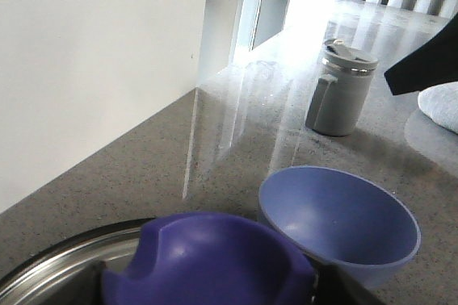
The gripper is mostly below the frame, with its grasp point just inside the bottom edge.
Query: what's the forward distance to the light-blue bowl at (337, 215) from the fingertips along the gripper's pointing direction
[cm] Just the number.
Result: 30.1
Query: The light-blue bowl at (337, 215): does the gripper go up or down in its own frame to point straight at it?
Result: down
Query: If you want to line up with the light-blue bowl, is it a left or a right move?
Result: right
